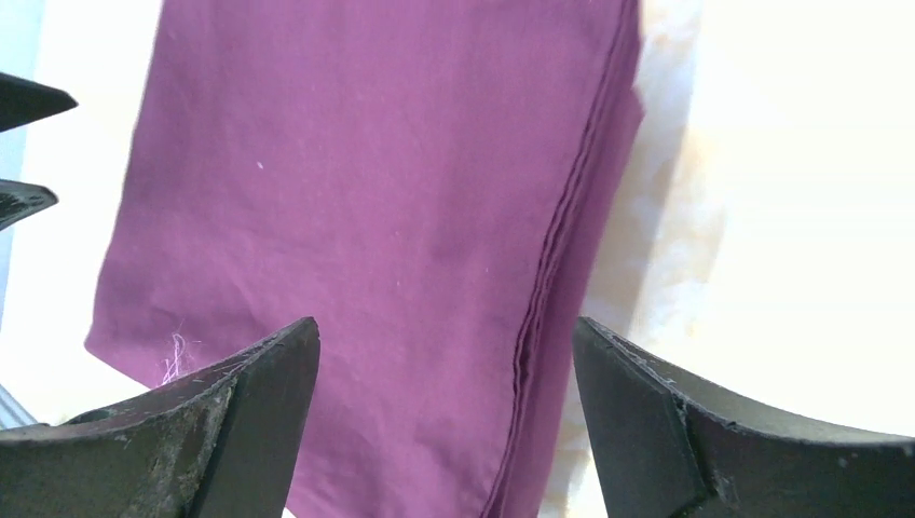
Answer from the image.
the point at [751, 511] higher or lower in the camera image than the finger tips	lower
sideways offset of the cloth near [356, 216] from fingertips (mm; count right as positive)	-54
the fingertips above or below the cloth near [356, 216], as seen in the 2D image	below
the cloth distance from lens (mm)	269
